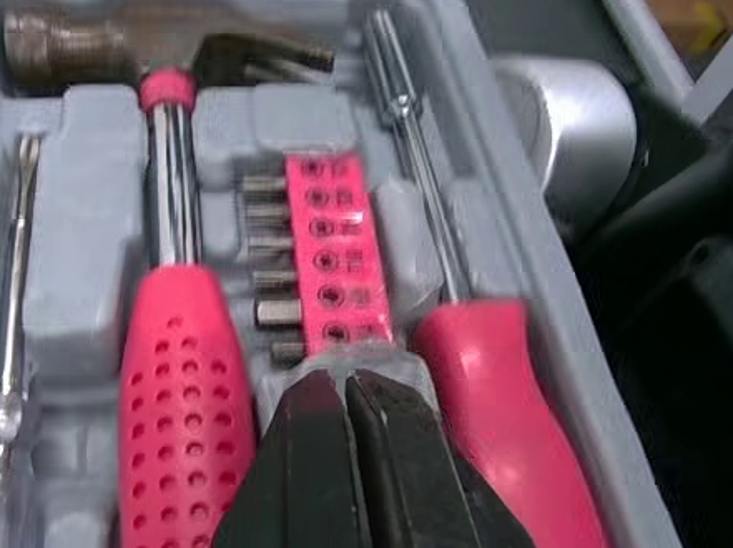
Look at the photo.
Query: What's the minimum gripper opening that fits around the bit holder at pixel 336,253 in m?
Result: Edge to edge, the bit holder at pixel 336,253 spans 0.016 meters.
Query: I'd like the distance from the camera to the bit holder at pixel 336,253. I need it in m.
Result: The bit holder at pixel 336,253 is at a depth of 0.119 meters.
